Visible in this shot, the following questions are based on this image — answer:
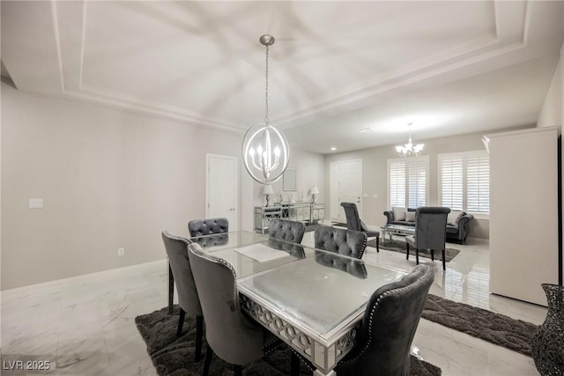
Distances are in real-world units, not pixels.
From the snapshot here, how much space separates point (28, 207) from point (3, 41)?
206 cm

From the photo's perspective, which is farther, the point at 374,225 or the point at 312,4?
the point at 374,225

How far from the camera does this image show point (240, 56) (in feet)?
7.88

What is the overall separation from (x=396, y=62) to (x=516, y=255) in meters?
2.69

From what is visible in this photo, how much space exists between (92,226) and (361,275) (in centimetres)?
382

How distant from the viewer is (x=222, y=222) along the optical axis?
3.42 metres

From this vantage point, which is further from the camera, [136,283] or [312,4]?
[136,283]

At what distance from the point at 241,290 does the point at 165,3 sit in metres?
2.17

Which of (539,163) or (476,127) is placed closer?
(539,163)

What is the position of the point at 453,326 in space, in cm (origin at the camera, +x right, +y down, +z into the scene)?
(166, 134, 216)

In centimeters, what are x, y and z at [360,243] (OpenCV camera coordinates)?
(74, 52, 210)

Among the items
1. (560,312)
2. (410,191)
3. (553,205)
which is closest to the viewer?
(560,312)

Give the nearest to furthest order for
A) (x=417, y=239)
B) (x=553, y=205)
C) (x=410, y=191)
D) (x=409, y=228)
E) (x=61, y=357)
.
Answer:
(x=61, y=357) → (x=553, y=205) → (x=417, y=239) → (x=409, y=228) → (x=410, y=191)

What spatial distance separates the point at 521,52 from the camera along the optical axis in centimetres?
214

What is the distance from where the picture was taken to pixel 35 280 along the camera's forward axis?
9.66 feet

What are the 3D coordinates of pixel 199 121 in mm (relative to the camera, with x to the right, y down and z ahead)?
(-1573, -1278, 4250)

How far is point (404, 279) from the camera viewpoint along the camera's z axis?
1.02 metres

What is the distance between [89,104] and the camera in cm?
330

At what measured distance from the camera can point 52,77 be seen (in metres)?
2.55

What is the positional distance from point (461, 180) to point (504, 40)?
4.71 m

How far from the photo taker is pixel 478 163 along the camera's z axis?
18.2ft

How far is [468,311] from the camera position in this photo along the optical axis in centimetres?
240

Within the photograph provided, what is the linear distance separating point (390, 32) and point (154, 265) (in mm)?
4549
